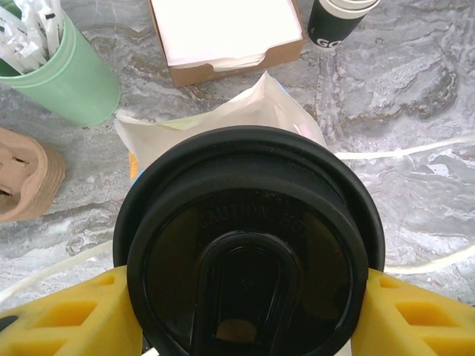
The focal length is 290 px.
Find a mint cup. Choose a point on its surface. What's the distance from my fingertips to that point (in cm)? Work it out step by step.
Where the fingertips would meet: pixel (245, 287), depth ≈ 9.3 cm
Mint cup: pixel (75, 85), depth ≈ 35.2 cm
Ahead = object depth - fingertip depth = 35.2 - 9.3 = 25.9 cm
Right of the fingertips ≈ -20.3 cm
Down from the fingertips ≈ -14.8 cm
Total distance = √(ahead² + right² + down²) = √(25.9² + (-20.3)² + (-14.8)²) = 36.1 cm
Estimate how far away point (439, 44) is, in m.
0.489
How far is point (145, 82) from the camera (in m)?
0.463
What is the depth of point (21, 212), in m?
0.342
